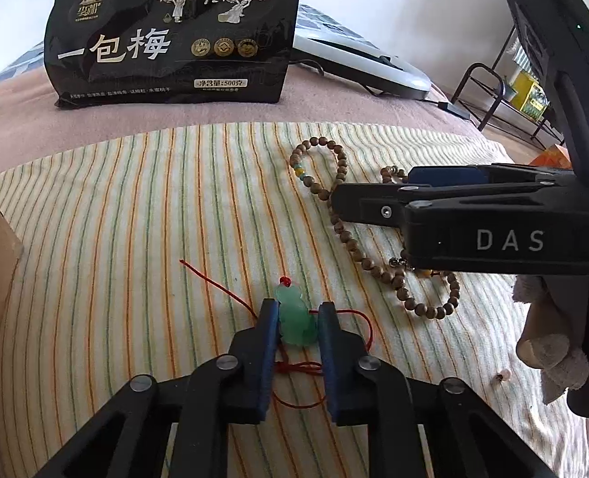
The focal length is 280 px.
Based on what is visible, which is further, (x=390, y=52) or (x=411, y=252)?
(x=390, y=52)

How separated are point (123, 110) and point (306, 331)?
8.82 inches

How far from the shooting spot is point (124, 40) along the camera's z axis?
15.9 cm

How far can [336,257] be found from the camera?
0.471 feet

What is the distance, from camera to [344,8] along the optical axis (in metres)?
1.118

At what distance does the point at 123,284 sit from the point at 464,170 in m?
0.199

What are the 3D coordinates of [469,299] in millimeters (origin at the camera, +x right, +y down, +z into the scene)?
(110, 38, 148)

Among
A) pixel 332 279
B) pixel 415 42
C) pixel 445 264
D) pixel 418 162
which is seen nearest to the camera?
pixel 445 264

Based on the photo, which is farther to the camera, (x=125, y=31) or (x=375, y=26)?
(x=375, y=26)

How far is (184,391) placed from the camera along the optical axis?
6.7 centimetres

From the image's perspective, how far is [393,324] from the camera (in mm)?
127

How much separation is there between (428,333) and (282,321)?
76 millimetres

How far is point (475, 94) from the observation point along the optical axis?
159.8cm

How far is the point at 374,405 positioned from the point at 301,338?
5.4 centimetres

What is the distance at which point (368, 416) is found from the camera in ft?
0.210

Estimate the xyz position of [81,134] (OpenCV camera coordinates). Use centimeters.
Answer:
(-16.7, -8.1, 16.2)

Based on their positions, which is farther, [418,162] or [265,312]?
[418,162]

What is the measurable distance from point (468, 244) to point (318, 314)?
6.5 cm

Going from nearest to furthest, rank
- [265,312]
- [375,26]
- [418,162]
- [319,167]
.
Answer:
[265,312], [319,167], [418,162], [375,26]

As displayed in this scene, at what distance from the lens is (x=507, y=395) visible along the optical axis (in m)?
0.113

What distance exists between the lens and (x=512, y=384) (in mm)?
118

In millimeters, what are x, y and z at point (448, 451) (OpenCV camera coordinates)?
(37, 52, 45)

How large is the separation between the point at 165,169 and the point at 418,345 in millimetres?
172
